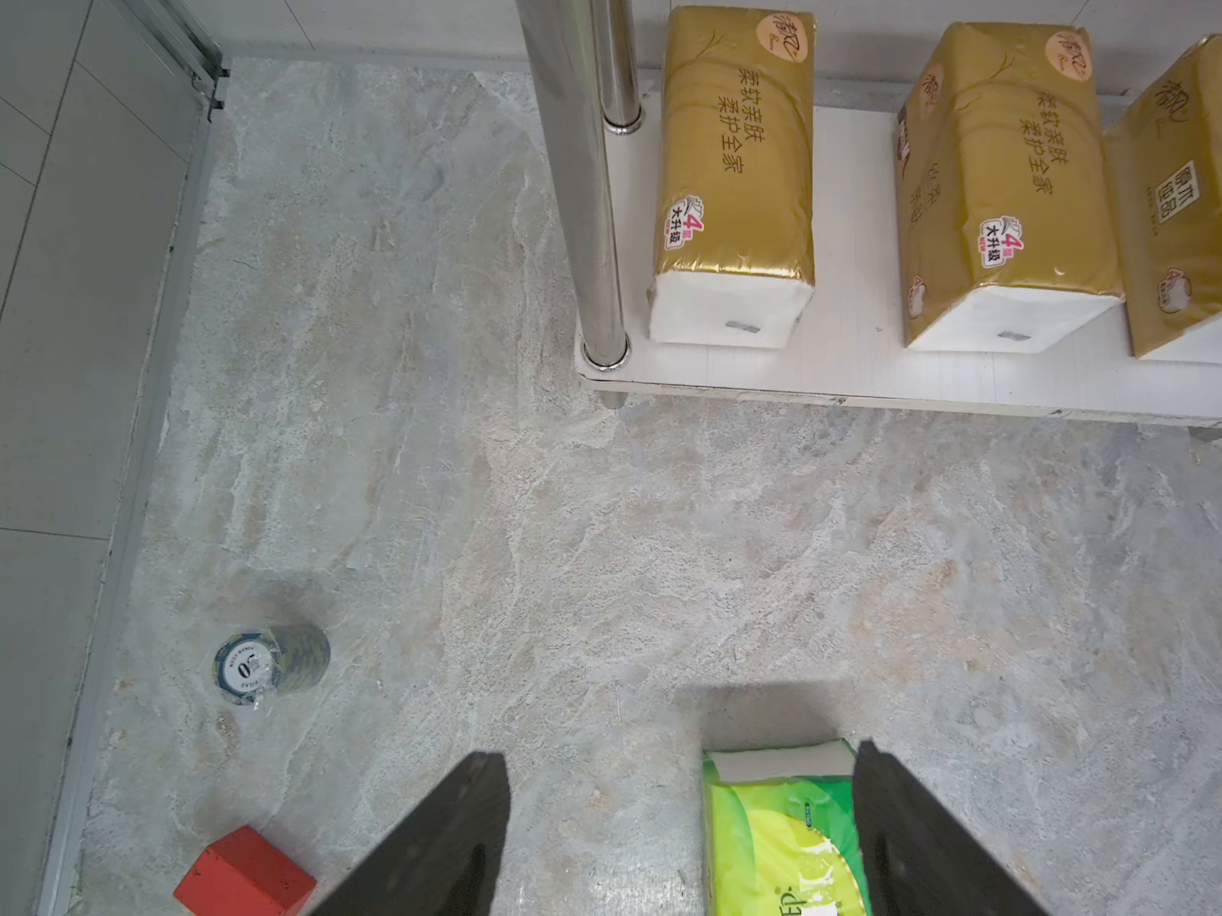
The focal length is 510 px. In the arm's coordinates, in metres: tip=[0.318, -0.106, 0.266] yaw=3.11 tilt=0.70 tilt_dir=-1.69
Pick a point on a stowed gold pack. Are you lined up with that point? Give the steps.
Stowed gold pack: at (737, 267)
Going straight down, the gripper lands at: (655, 650)
Gap right in the image ≈ 0.033 m
Gap up in the image ≈ 0.175 m
Image right, in the arm's axes = (cos(yaw), sin(yaw)) = (cos(3.11), sin(3.11)) = (-1.000, 0.032)
Image up, in the arm's axes = (-sin(yaw), cos(yaw)) = (-0.032, -1.000)
Move = gap right · image right + gap up · image up = 0.033 · (-1.000, 0.032) + 0.175 · (-0.032, -1.000) = (-0.039, -0.174) m
New position = tip + move = (0.318, -0.106) + (-0.039, -0.174) = (0.279, -0.280) m
Length of the move = √((-0.039)² + (-0.174)²) = 0.178 m
Lined up (within 0.02 m)? 0.178 ≥ 0.02, so no
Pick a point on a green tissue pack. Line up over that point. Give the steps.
Green tissue pack: at (783, 853)
Going straight down, the gripper lands at: (655, 650)
Gap right in the image ≈ 0.066 m
Gap up in the image ≈ -0.089 m
Image right, in the arm's axes = (cos(yaw), sin(yaw)) = (cos(3.11), sin(3.11)) = (-1.000, 0.032)
Image up, in the arm's axes = (-sin(yaw), cos(yaw)) = (-0.032, -1.000)
Move = gap right · image right + gap up · image up = 0.066 · (-1.000, 0.032) + (-0.089) · (-0.032, -1.000) = (-0.063, 0.091) m
New position = tip + move = (0.318, -0.106) + (-0.063, 0.091) = (0.255, -0.015) m
Length of the move = √((-0.063)² + 0.091²) = 0.111 m
Already lined up (within 0.02 m)? 0.111 ≥ 0.02, so no
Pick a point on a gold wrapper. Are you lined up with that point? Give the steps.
Gold wrapper: at (1002, 184)
Going straight down, the gripper lands at: (655, 650)
Gap right in the image ≈ 0.170 m
Gap up in the image ≈ 0.222 m
Image right, in the arm's axes = (cos(yaw), sin(yaw)) = (cos(3.11), sin(3.11)) = (-1.000, 0.032)
Image up, in the arm's axes = (-sin(yaw), cos(yaw)) = (-0.032, -1.000)
Move = gap right · image right + gap up · image up = 0.170 · (-1.000, 0.032) + 0.222 · (-0.032, -1.000) = (-0.177, -0.217) m
New position = tip + move = (0.318, -0.106) + (-0.177, -0.217) = (0.141, -0.323) m
Length of the move = √((-0.177)² + (-0.217)²) = 0.280 m
Lined up (within 0.02 m)? 0.280 ≥ 0.02, so no
